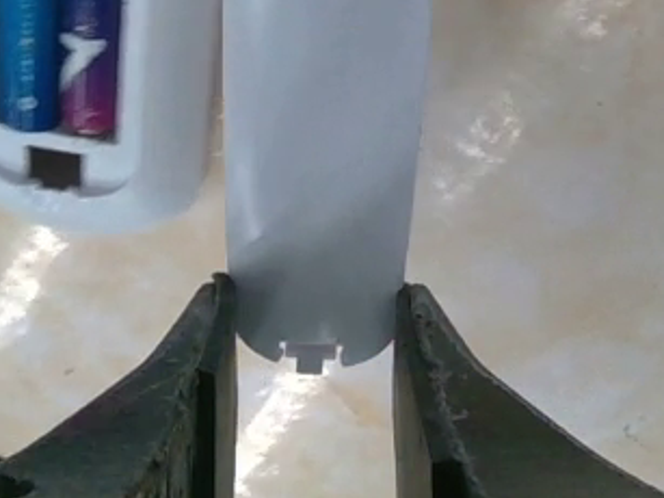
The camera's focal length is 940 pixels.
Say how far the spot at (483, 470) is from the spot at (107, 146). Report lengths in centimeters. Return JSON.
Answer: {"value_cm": 10.0}
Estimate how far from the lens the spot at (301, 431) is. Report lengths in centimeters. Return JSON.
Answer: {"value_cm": 22.0}
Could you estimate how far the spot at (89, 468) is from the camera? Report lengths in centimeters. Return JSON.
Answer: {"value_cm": 7.9}
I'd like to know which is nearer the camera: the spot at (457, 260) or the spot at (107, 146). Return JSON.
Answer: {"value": "spot at (107, 146)"}
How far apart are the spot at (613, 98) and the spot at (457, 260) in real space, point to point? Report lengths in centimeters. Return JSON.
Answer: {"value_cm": 4.5}
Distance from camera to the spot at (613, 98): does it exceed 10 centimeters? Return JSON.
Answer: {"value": true}
